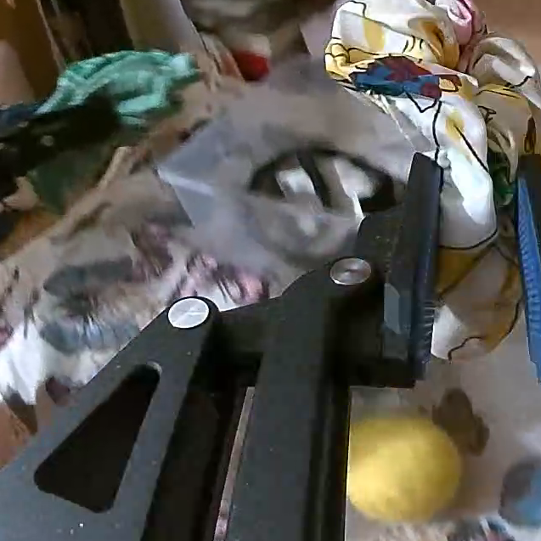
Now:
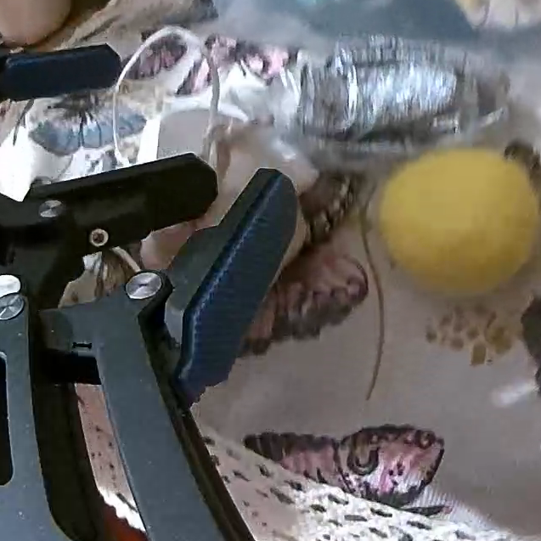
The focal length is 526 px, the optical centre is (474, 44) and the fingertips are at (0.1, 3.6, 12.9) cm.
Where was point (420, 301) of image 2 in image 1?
[370, 520]
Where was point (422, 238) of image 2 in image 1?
[363, 492]
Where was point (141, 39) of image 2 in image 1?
[131, 241]
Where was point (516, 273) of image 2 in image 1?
[439, 510]
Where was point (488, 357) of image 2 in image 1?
out of view
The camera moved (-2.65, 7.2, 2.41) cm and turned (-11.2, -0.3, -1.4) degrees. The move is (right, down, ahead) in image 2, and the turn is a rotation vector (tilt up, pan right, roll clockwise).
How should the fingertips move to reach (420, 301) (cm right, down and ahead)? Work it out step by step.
Match in image 1: (370, 520)
Lens distortion: too large to triangulate
Estimated depth ≈ 14.0 cm
Right of the camera ≈ -1.6 cm
Down from the camera ≈ 7.5 cm
From the fingertips = (right, down, depth) − fingertips = (-1.6, 7.5, 14.0) − (0.1, 3.6, 12.9) = (-1.7, 3.9, 1.1) cm
Between the fingers? no
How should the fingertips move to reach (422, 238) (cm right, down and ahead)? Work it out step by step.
Match in image 1: (363, 492)
Lens distortion: too large to triangulate
Estimated depth ≈ 12.8 cm
Right of the camera ≈ -1.3 cm
Down from the camera ≈ 5.0 cm
From the fingertips = (right, down, depth) − fingertips = (-1.3, 5.0, 12.8) − (0.1, 3.6, 12.9) = (-1.4, 1.4, -0.1) cm
Between the fingers? maybe
